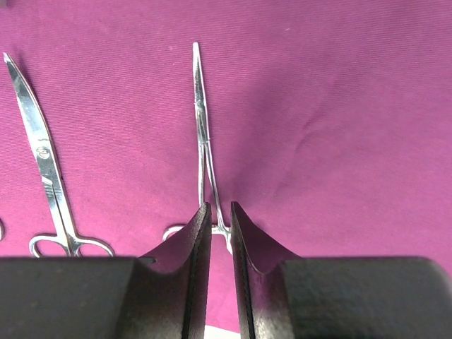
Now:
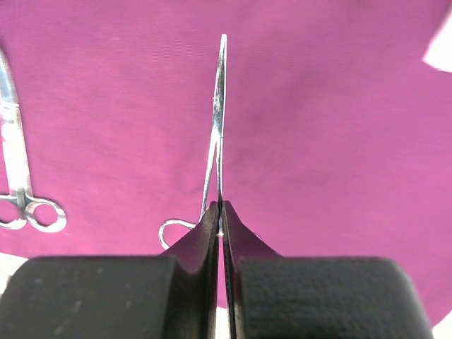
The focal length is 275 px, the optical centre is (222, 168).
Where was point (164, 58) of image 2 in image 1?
[239, 72]
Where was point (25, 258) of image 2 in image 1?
hidden
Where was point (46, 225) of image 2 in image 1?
hidden
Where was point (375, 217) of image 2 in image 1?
out of view
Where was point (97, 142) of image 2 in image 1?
[149, 179]
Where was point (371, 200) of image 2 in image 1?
out of view
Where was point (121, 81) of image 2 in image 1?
[179, 106]
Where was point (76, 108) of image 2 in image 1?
[122, 141]
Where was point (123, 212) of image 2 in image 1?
hidden
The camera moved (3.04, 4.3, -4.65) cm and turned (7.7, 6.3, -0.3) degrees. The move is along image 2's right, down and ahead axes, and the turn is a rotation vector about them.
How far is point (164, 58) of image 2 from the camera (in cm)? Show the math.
In image 1: (239, 72)
Lens distortion: small
Corrected for the turn = (239, 72) rotated by (-7.7, -6.3, 0.3) degrees = (209, 112)
Parallax in y = 112 − 58 = 54 px
Pixels from centre = 112 − 168 = -56 px
Depth = (focal length × move down − pixels from centre × move ahead) ÷ parallax = (275 × 4.3 − (-56) × (-4.65)) ÷ 54 = (1182.5 − 260.4) ÷ 54 = 922.1 ÷ 54 = 17.1 cm
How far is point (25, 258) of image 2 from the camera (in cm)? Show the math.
In image 1: hidden, so can't triangulate
Depth by eye ≈ 22.1 cm
